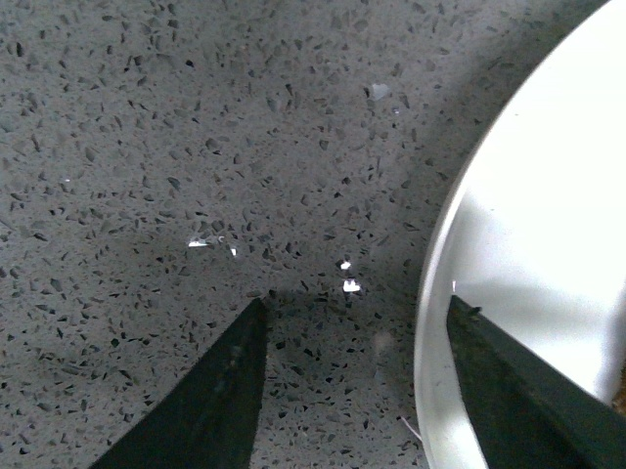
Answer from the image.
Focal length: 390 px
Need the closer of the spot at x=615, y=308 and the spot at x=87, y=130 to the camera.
The spot at x=87, y=130
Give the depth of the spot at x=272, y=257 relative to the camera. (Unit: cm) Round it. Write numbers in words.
Ten centimetres
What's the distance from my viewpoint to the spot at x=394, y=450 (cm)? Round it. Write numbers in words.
Eleven centimetres
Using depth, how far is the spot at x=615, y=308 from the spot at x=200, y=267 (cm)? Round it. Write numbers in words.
Eleven centimetres
